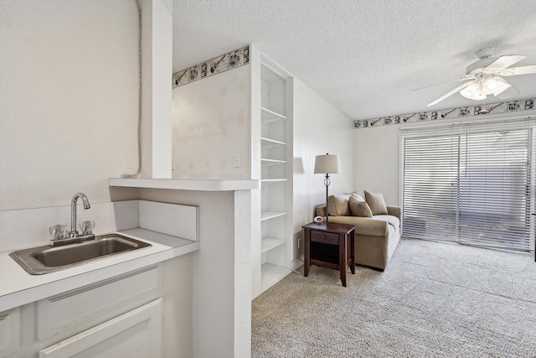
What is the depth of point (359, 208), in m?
3.160
